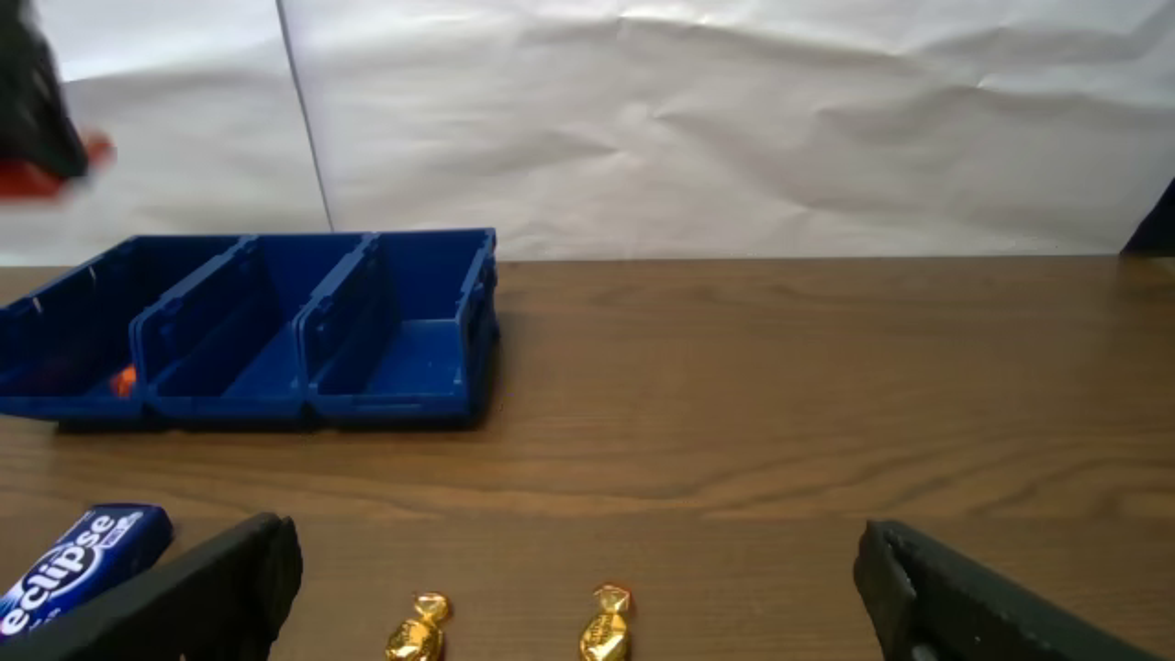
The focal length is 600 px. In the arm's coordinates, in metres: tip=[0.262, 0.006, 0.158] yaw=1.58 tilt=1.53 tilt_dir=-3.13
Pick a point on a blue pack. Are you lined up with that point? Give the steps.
Blue pack: at (76, 562)
Going straight down, the gripper lands: below the picture
Error right in the picture ~ -0.240 m
Error up in the picture ~ 0.108 m
Picture right, in the arm's axes = (cos(yaw), sin(yaw)) = (cos(1.58), sin(1.58)) = (-0.009, 1.000)
Picture up, in the arm's axes = (-sin(yaw), cos(yaw)) = (-1.000, -0.009)
Move = error right * picture right + error up * picture up = -0.240 * (-0.009, 1.000) + 0.108 * (-1.000, -0.009) = (-0.106, -0.241) m
Target = tip + move = (0.262, 0.006) + (-0.106, -0.241) = (0.156, -0.235) m
Length of the move = sqrt((-0.106)**2 + (-0.241)**2) = 0.263 m
Lined up (within 0.02 m)? 0.263 >= 0.02, so no
